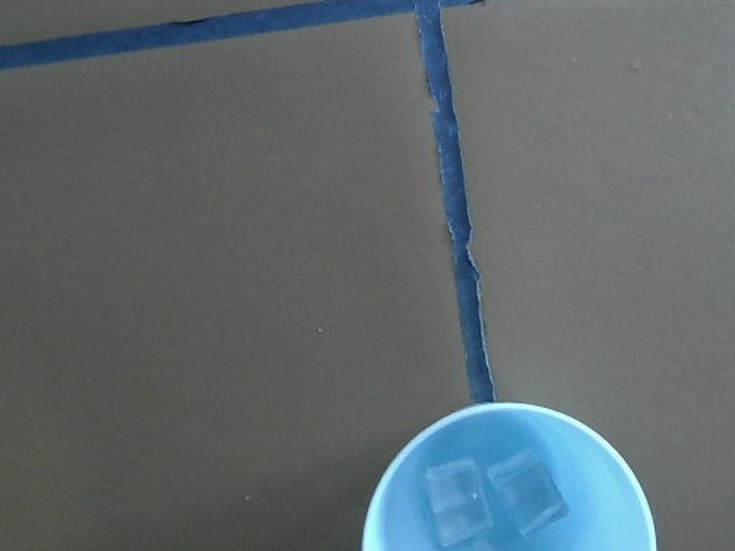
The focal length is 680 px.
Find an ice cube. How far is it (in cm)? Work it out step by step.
Position in the image: (523, 481)
Edges: (509, 458), (545, 524)
Apparent size = √((545 - 509)² + (524 - 458)²) = 75 px
Physical size ≈ 2.7 cm
Distance from the camera = focal length × physical size / apparent size = 680 × 2.7 / 75 = 24.5 cm
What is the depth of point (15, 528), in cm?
26.0
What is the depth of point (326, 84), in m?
0.273
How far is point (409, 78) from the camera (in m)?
0.273
